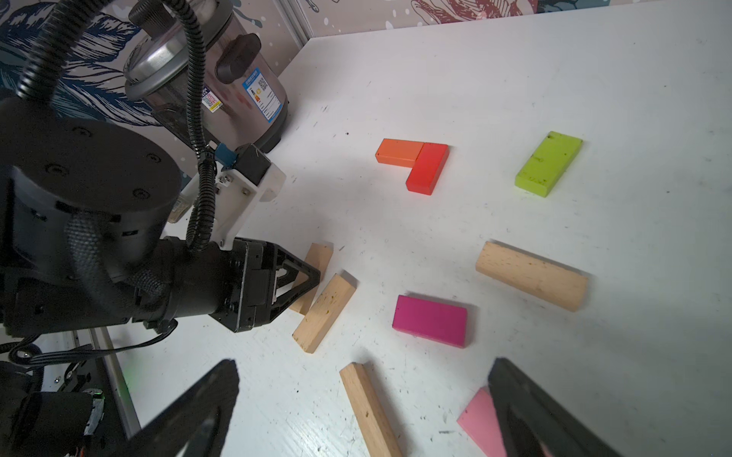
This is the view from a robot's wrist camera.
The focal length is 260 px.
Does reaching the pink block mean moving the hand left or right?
right

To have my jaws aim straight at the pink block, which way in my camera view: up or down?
down

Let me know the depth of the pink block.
17.9 centimeters

